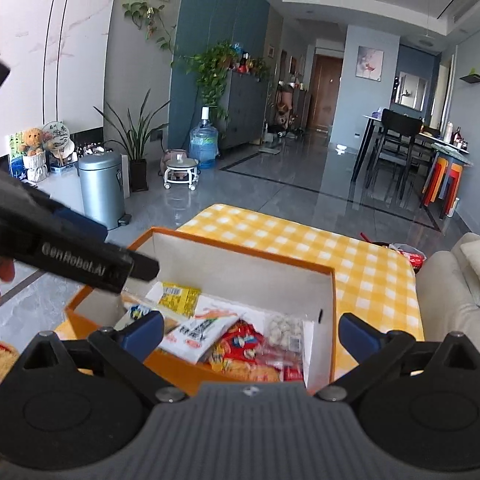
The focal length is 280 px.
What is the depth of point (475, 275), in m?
0.606
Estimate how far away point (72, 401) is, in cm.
4.6
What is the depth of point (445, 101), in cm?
288.1
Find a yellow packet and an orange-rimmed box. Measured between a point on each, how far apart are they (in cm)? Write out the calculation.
Yellow packet: at (179, 299), depth ≈ 43.4 cm
Orange-rimmed box: at (271, 282), depth ≈ 42.4 cm
Gap in the image plane ≈ 15.0 cm
Depth gap = 43.4 − 42.4 = 1.0 cm
Total distance = √(gap in the image plane² + depth gap²) = √(15.0² + 1.0²) = 15.0 cm
